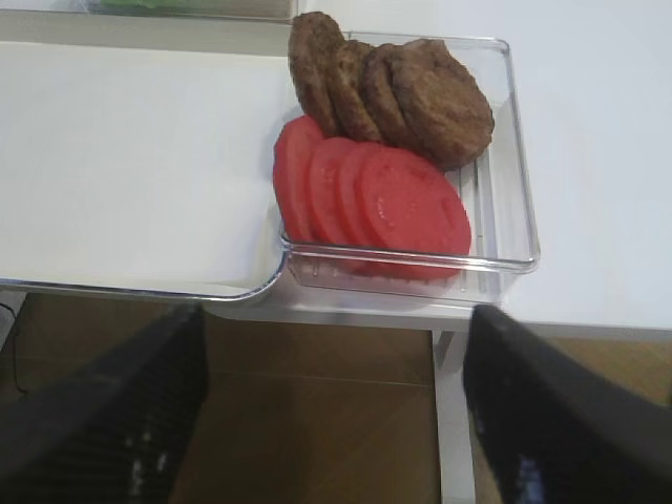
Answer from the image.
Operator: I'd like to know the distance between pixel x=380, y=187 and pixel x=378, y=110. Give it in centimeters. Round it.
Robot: 5 centimetres.
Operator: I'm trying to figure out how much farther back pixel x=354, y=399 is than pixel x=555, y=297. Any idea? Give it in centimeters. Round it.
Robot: 74 centimetres.
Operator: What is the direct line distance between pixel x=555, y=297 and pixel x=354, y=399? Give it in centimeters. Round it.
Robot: 80 centimetres.
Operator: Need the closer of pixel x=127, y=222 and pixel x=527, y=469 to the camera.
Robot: Pixel x=527, y=469.
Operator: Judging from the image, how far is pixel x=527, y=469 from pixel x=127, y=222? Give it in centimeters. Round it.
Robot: 30 centimetres.
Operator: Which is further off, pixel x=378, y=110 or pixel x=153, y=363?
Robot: Pixel x=378, y=110.
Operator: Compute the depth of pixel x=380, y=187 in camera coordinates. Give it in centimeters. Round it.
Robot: 29 centimetres.
